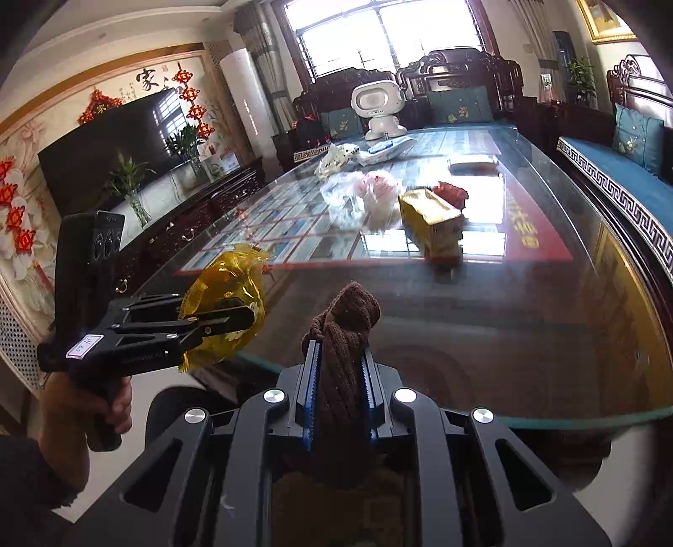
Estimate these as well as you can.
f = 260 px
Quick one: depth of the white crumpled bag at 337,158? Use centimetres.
The white crumpled bag at 337,158 lies at roughly 69.6 centimetres from the camera.
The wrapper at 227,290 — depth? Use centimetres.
The wrapper at 227,290 lies at roughly 17.2 centimetres from the camera.
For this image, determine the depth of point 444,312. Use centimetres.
Relative to the camera, point 444,312 sits at a depth of 22.2 centimetres.
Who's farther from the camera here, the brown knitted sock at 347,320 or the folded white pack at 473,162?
Given the brown knitted sock at 347,320 and the folded white pack at 473,162, the farther one from the lens is the folded white pack.
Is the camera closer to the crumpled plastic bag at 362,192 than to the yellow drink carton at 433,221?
nope
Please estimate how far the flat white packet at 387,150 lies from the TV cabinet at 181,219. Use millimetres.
The segment joining the flat white packet at 387,150 and the TV cabinet at 181,219 has a length of 1338 millimetres.
